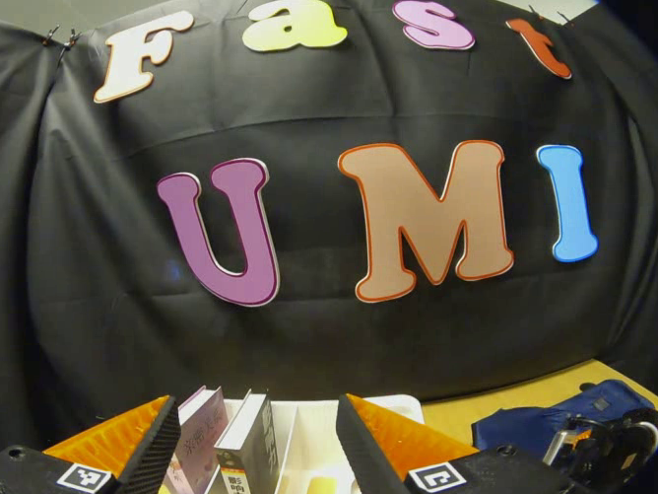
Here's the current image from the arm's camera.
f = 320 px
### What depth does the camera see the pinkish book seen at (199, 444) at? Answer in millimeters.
309 mm

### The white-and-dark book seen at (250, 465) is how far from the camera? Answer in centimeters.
25.2 cm

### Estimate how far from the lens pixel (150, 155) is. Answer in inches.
23.6 in

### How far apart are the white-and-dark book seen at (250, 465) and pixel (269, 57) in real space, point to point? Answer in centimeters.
82.8 cm

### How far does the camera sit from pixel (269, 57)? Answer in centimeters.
59.1 cm

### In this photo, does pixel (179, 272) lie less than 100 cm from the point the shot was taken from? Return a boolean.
true

